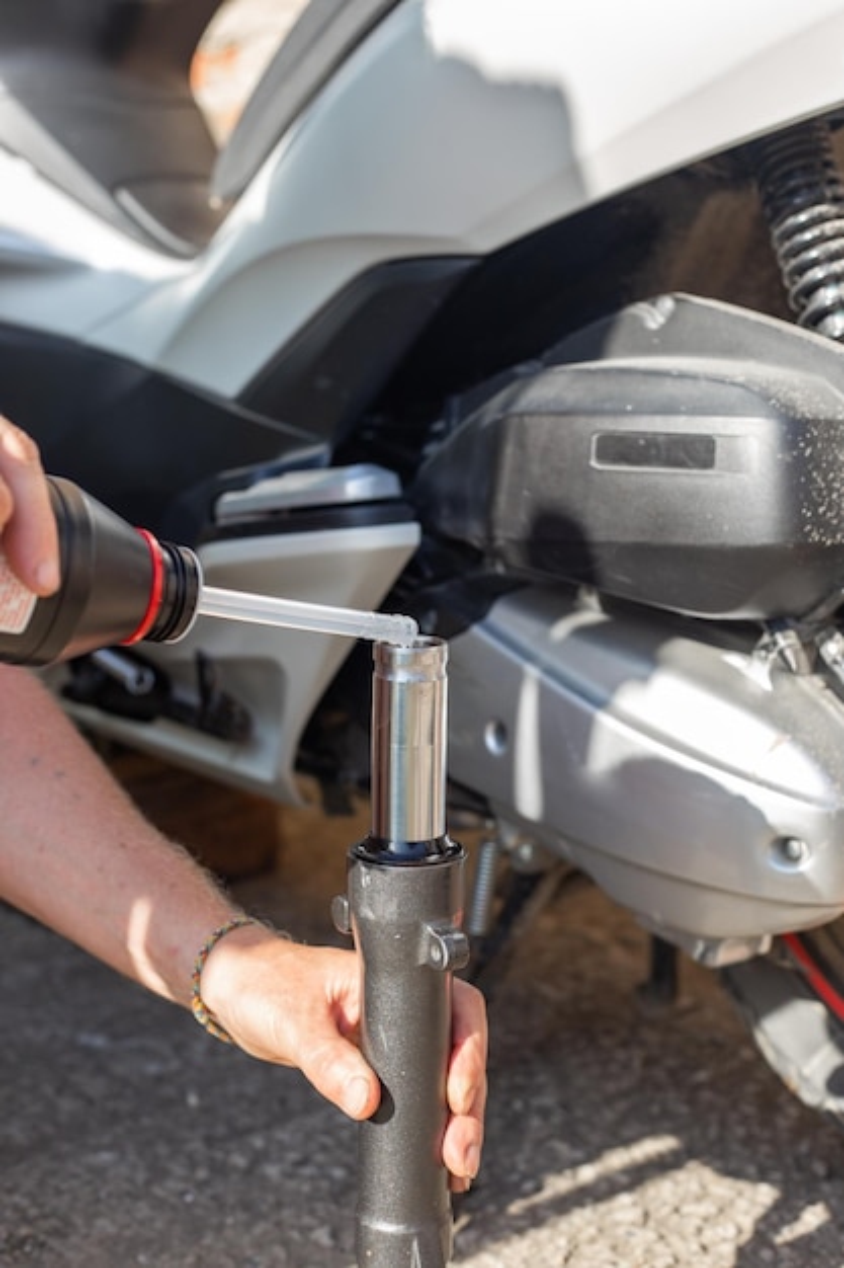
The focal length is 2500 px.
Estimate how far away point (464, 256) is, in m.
1.236
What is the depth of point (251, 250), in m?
1.362
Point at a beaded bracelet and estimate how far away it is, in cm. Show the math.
Position in the image: (197, 977)
Opposite edges: (201, 1025), (227, 920)
Span in pixels = √((227 - 201)² + (1025 - 920)²) = 108 px
Physical span ≈ 4.8 cm
Distance = focal length · physical span / span in pixels = 2500 · 4.8 / 108 = 111.1 cm
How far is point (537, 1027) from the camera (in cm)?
158.3
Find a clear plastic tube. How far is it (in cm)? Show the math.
Position in the image: (306, 616)
Opposite edges: (199, 600), (417, 632)
Span in pixels = √((417 - 199)² + (632 - 600)²) = 220 px
Physical span ≈ 8.9 cm
Distance = focal length · physical span / span in pixels = 2500 · 8.9 / 220 = 101.1 cm
